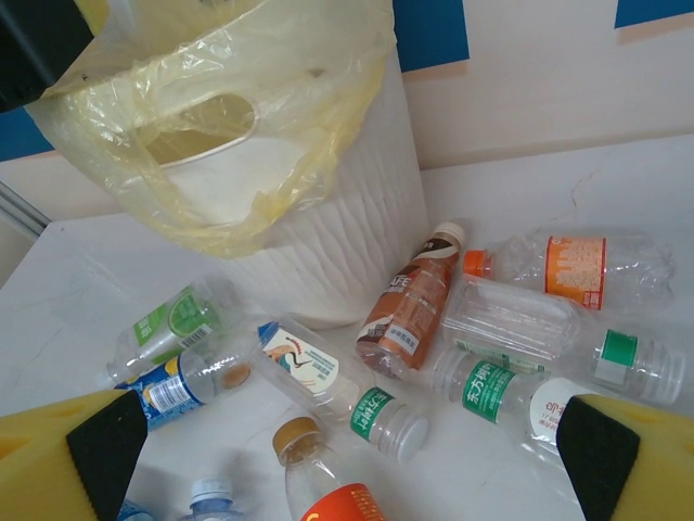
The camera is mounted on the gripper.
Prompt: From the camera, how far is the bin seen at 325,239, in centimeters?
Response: Close to 32.2 cm.

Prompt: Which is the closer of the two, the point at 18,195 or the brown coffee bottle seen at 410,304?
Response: That would be the brown coffee bottle seen at 410,304.

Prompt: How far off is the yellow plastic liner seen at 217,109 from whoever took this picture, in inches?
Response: 8.6 in or so.

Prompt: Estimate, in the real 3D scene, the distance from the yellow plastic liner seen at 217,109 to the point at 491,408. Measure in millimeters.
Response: It comes to 264 mm.

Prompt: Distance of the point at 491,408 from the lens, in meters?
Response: That's 0.302 m.

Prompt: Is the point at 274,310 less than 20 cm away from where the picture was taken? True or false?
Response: false

